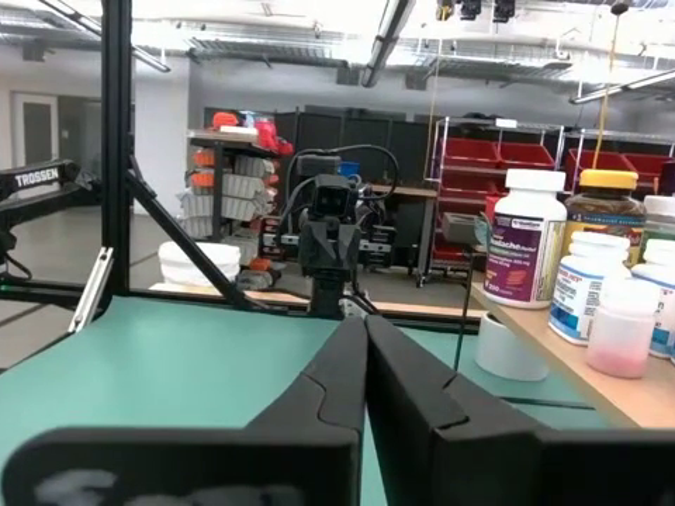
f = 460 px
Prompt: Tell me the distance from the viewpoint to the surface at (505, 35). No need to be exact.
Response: 167 inches.

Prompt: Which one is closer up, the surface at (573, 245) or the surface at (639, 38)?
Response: The surface at (573, 245).

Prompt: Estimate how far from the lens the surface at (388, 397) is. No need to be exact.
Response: 3 inches.

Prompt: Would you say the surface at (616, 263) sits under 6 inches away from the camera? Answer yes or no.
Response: No.

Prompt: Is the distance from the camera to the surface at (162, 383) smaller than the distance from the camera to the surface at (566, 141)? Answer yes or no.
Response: Yes.

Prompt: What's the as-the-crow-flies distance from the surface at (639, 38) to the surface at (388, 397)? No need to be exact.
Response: 208 inches.

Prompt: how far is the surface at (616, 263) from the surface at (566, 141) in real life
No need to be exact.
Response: 178 inches.

